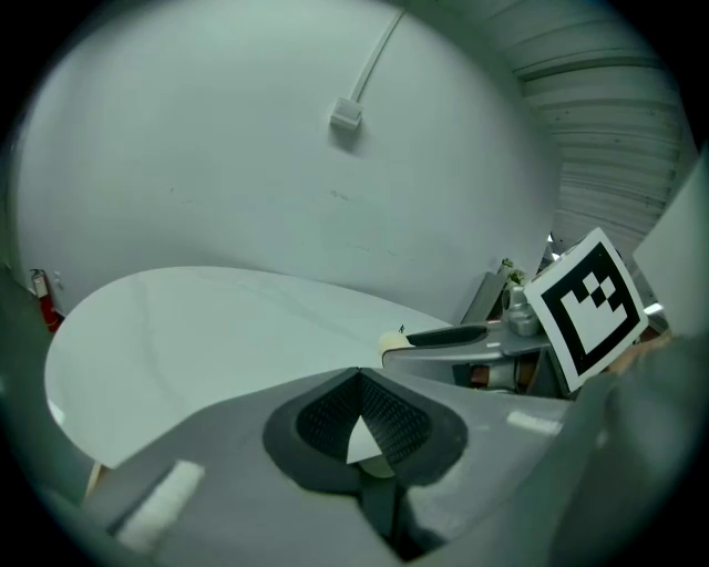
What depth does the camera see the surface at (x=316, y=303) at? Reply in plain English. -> The z-distance from the camera to the surface at (x=316, y=303) is 17.7 inches.
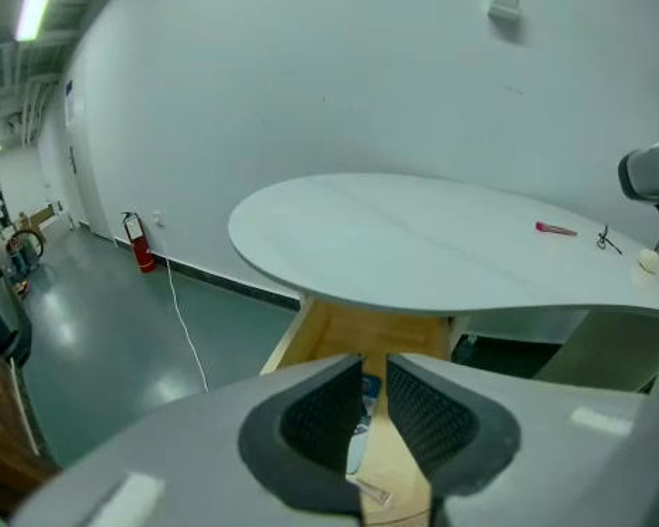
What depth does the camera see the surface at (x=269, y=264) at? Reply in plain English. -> The z-distance from the camera to the surface at (x=269, y=264) is 7.7 inches.
